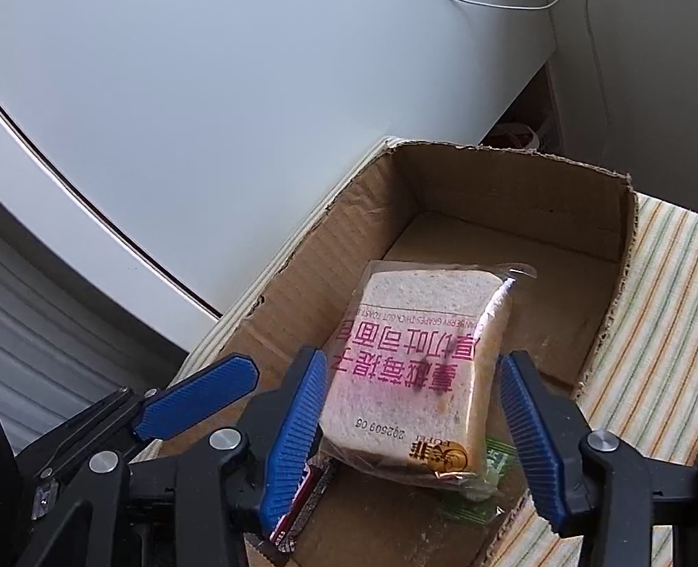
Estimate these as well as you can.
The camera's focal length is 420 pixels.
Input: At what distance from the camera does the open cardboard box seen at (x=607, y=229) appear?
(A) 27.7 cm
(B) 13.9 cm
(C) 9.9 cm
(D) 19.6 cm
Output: (D)
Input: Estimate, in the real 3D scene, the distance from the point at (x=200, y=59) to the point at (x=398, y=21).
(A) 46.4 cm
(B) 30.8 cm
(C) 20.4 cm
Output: (C)
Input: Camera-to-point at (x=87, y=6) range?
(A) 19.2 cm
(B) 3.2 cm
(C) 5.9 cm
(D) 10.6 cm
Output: (A)
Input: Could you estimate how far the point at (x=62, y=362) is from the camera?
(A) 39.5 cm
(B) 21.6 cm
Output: (A)
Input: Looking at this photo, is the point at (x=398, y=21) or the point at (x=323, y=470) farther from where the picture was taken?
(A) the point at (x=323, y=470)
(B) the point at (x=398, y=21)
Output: (B)
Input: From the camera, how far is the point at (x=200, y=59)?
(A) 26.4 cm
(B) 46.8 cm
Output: (A)
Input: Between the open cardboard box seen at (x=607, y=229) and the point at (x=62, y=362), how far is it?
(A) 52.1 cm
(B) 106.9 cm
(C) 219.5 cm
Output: (A)
